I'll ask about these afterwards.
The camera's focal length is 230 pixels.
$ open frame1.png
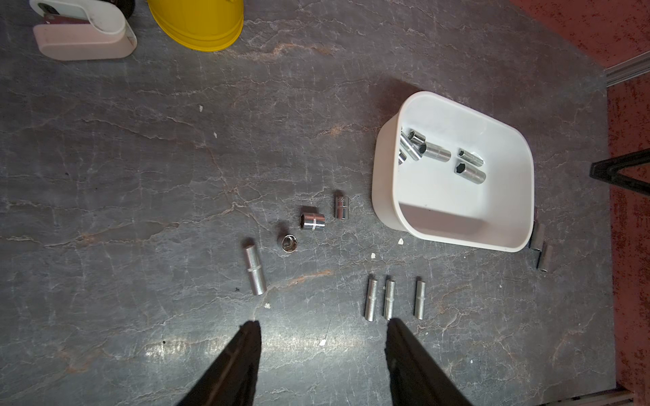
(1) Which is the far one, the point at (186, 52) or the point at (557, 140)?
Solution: Comparing how far the point at (186, 52) and the point at (557, 140) are from the camera, the farther is the point at (557, 140).
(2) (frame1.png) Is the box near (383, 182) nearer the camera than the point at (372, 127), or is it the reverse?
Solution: Measured from the camera, the closer of the box near (383, 182) and the point at (372, 127) is the box near (383, 182).
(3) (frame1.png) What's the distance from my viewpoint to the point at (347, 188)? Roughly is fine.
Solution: The point at (347, 188) is at a depth of 298 mm.
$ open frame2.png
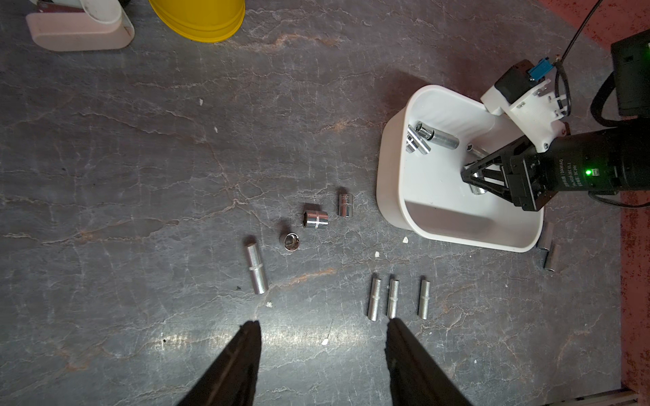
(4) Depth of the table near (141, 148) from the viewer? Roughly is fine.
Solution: In camera coordinates, the table near (141, 148) has a depth of 215 mm.
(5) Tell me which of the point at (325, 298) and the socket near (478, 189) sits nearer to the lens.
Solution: Of the point at (325, 298) and the socket near (478, 189), nearest the camera position is the point at (325, 298).
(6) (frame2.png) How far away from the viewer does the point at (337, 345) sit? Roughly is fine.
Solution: The estimated depth of the point at (337, 345) from the camera is 273 mm.
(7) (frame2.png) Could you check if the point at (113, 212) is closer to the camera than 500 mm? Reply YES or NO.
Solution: YES
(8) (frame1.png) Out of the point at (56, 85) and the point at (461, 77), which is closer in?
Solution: For the point at (56, 85) versus the point at (461, 77), closer to the camera is the point at (56, 85).
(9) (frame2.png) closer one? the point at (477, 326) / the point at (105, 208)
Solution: Between the point at (477, 326) and the point at (105, 208), the one that comes first in depth is the point at (105, 208).
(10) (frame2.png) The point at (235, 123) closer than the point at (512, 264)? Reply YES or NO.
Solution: YES
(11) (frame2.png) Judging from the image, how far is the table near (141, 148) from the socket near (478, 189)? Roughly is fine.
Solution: Between the table near (141, 148) and the socket near (478, 189), the distance is 437 mm.
